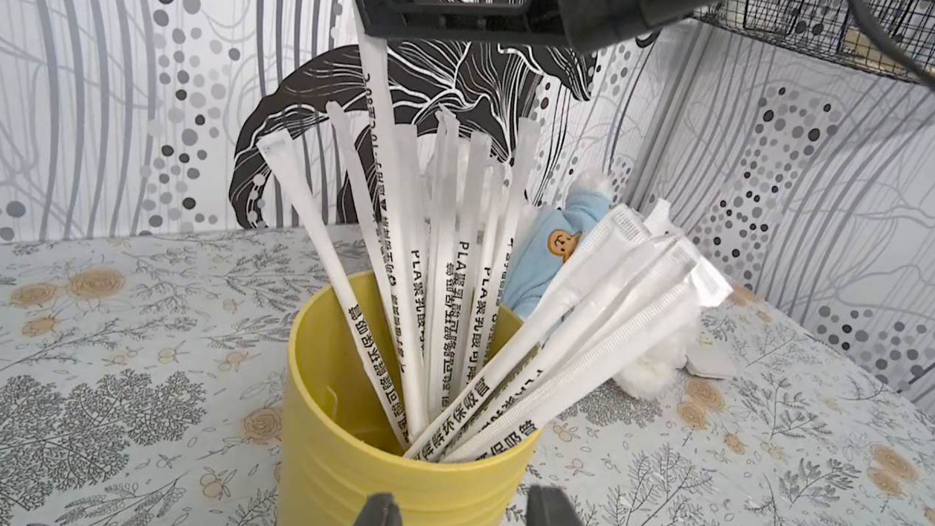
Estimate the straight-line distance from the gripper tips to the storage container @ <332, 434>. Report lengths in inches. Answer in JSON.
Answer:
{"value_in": 3.5}
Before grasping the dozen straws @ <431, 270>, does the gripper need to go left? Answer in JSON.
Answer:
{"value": true}
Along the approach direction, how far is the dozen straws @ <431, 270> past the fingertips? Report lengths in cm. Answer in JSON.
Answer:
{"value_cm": 16.0}
